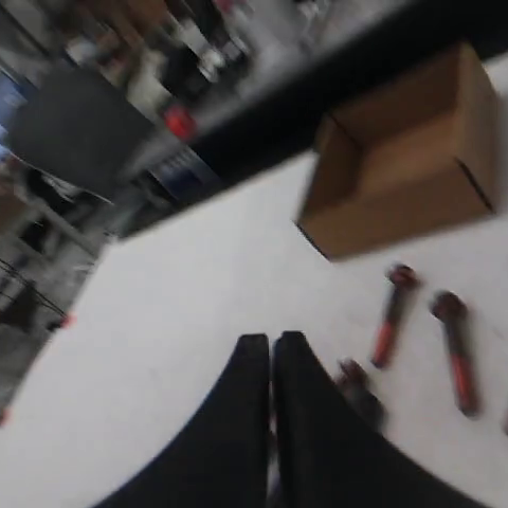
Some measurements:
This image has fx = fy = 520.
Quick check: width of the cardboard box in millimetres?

162 mm

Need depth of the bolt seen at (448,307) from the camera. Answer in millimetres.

331 mm

